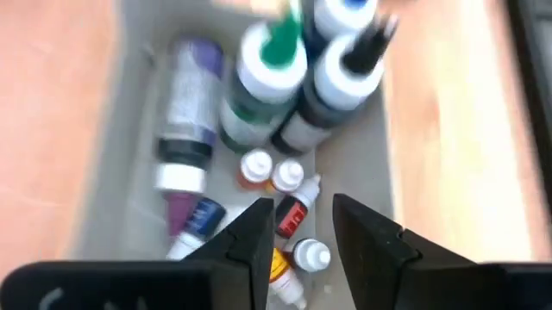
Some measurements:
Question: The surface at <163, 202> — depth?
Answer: around 6.9 in

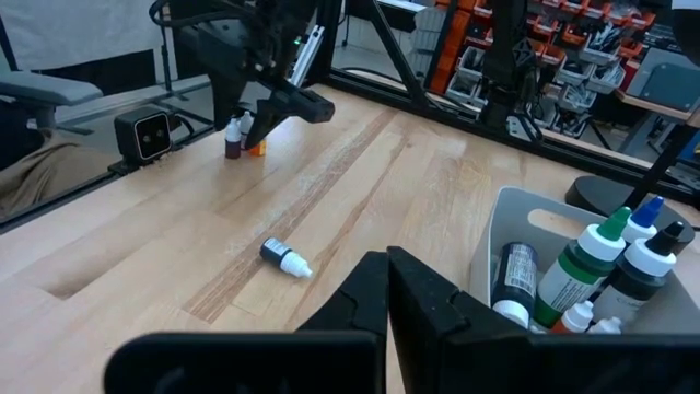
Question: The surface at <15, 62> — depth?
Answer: around 64.4 in

